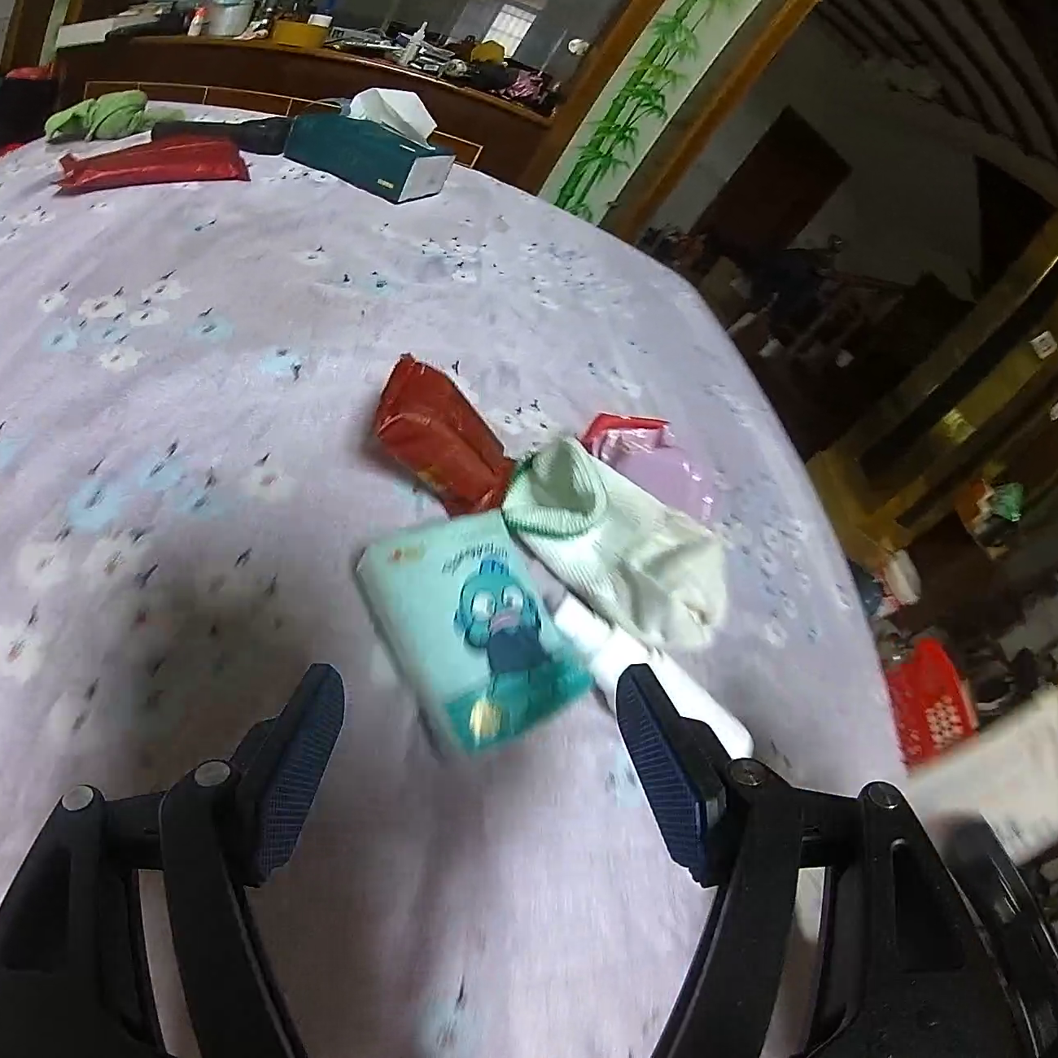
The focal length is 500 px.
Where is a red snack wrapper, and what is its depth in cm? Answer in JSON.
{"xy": [427, 424], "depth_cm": 17.2}
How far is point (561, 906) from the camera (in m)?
0.13
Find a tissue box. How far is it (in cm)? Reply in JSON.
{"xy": [369, 155], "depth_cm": 33.9}
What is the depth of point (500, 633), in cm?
15.0
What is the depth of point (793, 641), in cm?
26.2
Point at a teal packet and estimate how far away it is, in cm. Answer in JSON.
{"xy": [459, 611], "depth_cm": 14.9}
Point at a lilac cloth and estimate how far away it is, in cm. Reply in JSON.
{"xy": [111, 487], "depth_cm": 14.4}
